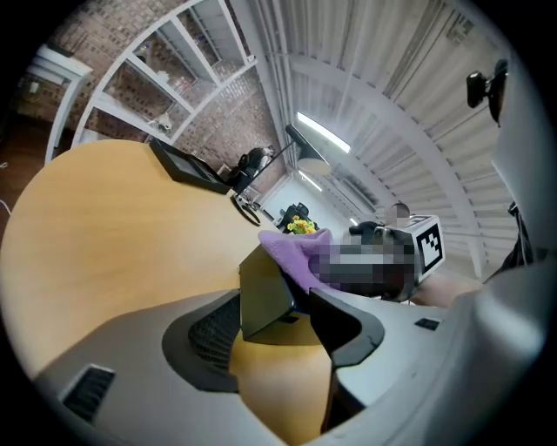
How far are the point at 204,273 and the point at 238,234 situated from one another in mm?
203

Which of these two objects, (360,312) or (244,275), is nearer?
(360,312)

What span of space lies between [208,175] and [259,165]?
6.826ft

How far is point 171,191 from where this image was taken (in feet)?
0.84

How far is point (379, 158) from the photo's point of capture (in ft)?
7.33

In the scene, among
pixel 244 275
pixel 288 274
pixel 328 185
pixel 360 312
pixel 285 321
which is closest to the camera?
pixel 360 312

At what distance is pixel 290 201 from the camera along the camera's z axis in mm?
4970

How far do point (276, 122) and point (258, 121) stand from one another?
573mm

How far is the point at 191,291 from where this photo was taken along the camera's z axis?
0.13 meters

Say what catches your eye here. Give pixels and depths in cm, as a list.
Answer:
- tray [261, 293]: 15.5 cm

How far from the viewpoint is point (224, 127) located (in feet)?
7.15

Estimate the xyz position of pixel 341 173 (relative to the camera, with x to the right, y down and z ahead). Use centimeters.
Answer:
(196.1, -149.6, 373.3)

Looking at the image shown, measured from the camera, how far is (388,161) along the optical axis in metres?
2.08

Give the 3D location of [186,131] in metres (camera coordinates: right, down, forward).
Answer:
(-1.508, -1.482, 1.659)

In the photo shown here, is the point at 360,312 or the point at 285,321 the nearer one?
the point at 360,312

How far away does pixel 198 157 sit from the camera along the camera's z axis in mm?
2221

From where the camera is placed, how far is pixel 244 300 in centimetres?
16.8

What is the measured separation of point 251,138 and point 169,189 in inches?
134.83
